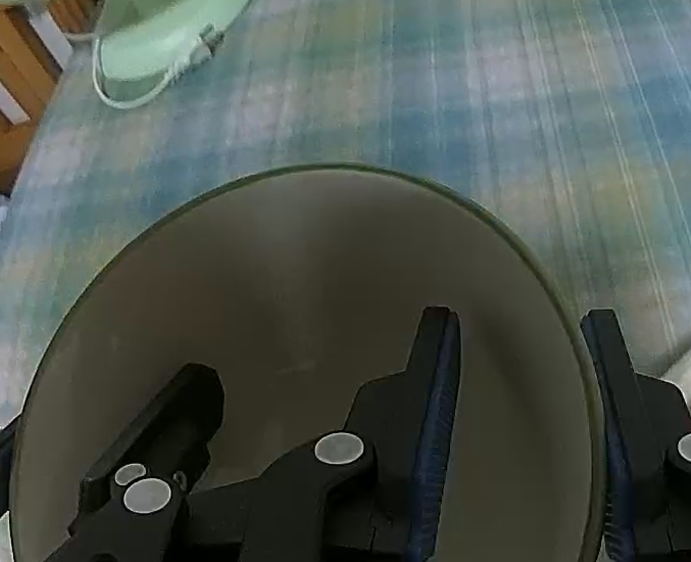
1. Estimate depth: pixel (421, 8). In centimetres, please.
Roughly 44.3 centimetres.
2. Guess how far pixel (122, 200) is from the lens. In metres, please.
Roughly 0.443 metres.
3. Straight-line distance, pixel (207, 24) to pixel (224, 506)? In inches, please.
Roughly 19.2 inches.
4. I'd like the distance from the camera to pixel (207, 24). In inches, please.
Roughly 19.5 inches.
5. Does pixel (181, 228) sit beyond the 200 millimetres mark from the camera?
No.
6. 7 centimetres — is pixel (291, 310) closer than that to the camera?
No.
